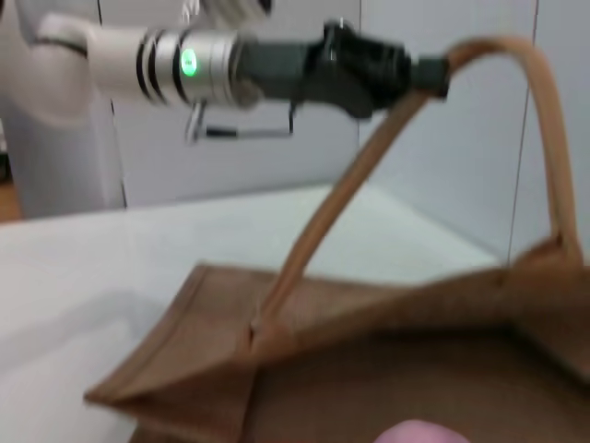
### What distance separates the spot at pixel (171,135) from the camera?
0.834 m

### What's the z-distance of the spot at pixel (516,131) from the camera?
0.603 m

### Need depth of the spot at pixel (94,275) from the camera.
0.603 m

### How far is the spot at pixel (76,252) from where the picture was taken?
0.669 m

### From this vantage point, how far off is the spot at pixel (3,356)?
0.455 m

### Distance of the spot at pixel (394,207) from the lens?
0.816 m

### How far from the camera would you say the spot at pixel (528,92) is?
0.581 m

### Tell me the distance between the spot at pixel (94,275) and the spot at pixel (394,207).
0.424 m

